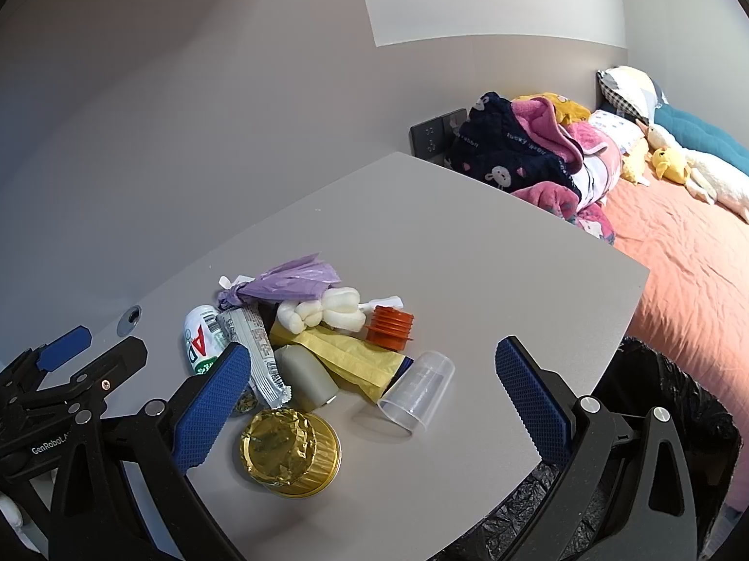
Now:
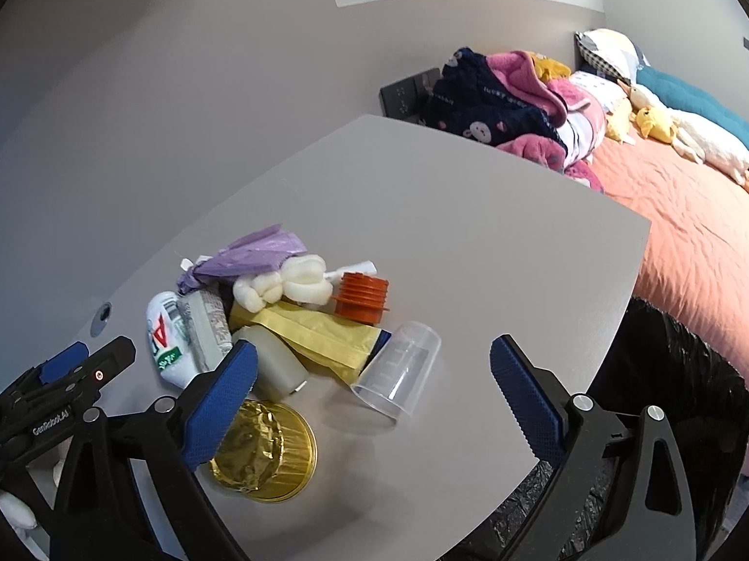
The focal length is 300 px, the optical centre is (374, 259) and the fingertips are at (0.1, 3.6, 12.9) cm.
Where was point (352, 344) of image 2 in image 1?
[380, 366]
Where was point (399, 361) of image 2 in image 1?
[419, 382]
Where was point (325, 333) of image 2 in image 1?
[357, 355]
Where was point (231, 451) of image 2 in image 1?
[266, 451]
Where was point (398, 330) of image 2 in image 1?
[419, 358]
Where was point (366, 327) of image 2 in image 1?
[392, 353]
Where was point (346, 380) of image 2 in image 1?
[372, 397]
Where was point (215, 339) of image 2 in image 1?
[260, 354]
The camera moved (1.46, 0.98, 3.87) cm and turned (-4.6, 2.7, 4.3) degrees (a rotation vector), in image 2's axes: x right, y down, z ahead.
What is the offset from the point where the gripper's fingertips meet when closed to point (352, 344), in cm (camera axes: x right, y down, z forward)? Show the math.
Same point in image 1: (380, 366)
Lens distortion: small
With the camera's turn undone = (380, 366) rotated by (4.6, -2.7, -4.3) degrees = (373, 339)
Parallax in x = 373 - 352 = 21 px
Pixels from centre = 373 - 374 = -1 px
Depth = (focal length × move right - pixels from centre × move ahead) / parallax = (300 × 1.46 - (-1) × 3.87) / 21 = (438 - (-3.87)) / 21 = 441.87 / 21 = 21.0 cm
Right of the camera ≈ -1.6 cm
Down from the camera ≈ 6.2 cm
Offset = (right, down, depth) - fingertips = (-1.6, 6.2, 21.0) - (0.1, 3.6, 12.9) = (-1.7, 2.6, 8.1) cm
Between the fingers? no
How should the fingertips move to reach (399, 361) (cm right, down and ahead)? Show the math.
Same point in image 1: (419, 382)
Lens distortion: too large to triangulate
Depth by eye ≈ 17.2 cm
Right of the camera ≈ 1.5 cm
Down from the camera ≈ 6.1 cm
Offset = (right, down, depth) - fingertips = (1.5, 6.1, 17.2) - (0.1, 3.6, 12.9) = (1.4, 2.5, 4.3) cm
Between the fingers? no
